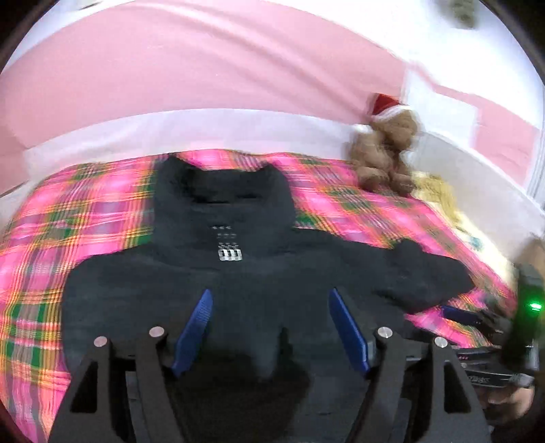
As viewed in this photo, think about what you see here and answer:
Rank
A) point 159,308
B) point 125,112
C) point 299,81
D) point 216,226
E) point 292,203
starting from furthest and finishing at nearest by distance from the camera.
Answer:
point 299,81
point 125,112
point 292,203
point 216,226
point 159,308

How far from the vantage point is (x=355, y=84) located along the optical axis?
2.157 feet

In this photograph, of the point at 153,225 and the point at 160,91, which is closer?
the point at 153,225

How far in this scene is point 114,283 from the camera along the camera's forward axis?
206 millimetres

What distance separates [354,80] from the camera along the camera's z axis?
2.115 feet

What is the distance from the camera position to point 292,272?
0.289m

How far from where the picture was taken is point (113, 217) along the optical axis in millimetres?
354

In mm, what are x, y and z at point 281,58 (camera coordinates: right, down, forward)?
(43, -596, 529)

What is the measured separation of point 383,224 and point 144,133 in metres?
0.785

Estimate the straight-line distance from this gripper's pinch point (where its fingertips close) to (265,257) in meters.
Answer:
0.175

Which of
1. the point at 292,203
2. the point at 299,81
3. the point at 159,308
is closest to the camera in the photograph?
the point at 159,308

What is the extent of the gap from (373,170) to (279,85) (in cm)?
44.4

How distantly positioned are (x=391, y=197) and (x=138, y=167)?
2.924 feet

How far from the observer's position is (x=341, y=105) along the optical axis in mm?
710

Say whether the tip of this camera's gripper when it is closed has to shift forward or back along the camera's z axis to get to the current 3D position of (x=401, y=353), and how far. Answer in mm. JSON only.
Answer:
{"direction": "back", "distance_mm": 74}

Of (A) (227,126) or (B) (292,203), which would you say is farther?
(A) (227,126)

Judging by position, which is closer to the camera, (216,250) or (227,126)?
(216,250)

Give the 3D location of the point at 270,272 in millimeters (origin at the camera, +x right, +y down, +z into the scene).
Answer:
(2, 53, 283)

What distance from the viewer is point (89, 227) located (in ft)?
1.021

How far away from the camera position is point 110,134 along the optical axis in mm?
481

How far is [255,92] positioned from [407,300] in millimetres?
716

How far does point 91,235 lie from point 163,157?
0.376 metres

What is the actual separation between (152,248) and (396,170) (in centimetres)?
88.7

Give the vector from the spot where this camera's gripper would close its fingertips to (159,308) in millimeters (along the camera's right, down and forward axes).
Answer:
(-125, 50, 75)

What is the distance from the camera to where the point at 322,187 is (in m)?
0.636

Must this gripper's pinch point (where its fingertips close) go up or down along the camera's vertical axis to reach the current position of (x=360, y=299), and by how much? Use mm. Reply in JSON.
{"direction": "down", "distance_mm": 59}

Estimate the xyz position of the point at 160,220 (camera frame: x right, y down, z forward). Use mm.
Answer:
(-171, -21, 300)
